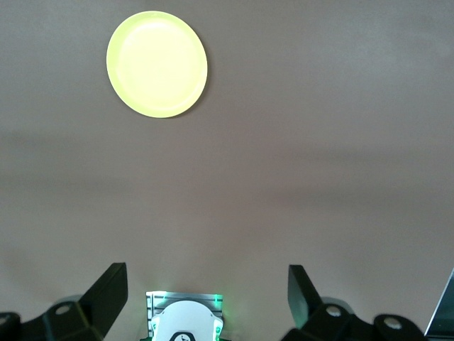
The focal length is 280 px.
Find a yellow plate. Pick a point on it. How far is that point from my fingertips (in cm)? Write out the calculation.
Where the fingertips would meet: pixel (210, 271), depth ≈ 16.4 cm
Yellow plate: pixel (156, 64), depth ≈ 51.8 cm
Forward = object depth − fingertip depth = 51.8 − 16.4 = 35.4 cm
Right of the fingertips ≈ -12.6 cm
Down from the fingertips ≈ -26.3 cm
Straight-line distance = √(forward² + right² + down²) = √(35.4² + (-12.6)² + (-26.3)²) = 45.9 cm
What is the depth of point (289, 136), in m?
0.567
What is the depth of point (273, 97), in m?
0.542
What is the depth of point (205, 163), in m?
0.585
